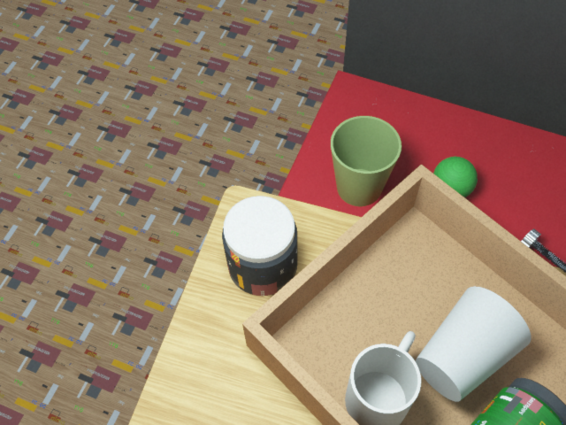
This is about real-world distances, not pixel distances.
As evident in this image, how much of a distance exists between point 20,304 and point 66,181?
40.4 centimetres

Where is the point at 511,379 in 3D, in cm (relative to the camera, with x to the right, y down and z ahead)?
(26.3, 19.2, 77.4)

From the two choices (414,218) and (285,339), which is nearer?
(285,339)

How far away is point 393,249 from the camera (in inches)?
33.84

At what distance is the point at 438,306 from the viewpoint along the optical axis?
2.689ft

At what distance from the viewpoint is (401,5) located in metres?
0.952

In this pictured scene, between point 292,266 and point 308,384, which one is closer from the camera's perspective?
point 308,384

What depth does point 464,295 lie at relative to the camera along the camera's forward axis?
0.762m

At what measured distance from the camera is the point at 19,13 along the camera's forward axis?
2401mm

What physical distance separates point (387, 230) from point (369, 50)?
12.89 inches

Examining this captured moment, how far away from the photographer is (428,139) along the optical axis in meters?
0.948

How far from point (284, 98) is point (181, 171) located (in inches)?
16.50

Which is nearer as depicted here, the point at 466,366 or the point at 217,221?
the point at 466,366

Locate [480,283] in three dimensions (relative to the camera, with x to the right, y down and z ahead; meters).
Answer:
(0.245, 0.088, 0.834)

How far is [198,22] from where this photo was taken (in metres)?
2.363

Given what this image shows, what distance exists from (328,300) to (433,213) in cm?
17.8

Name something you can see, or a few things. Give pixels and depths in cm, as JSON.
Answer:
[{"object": "ball", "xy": [457, 174], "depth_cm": 85.4}, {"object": "mug", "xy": [383, 383], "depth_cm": 77.0}]

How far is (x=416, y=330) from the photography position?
2.640 feet
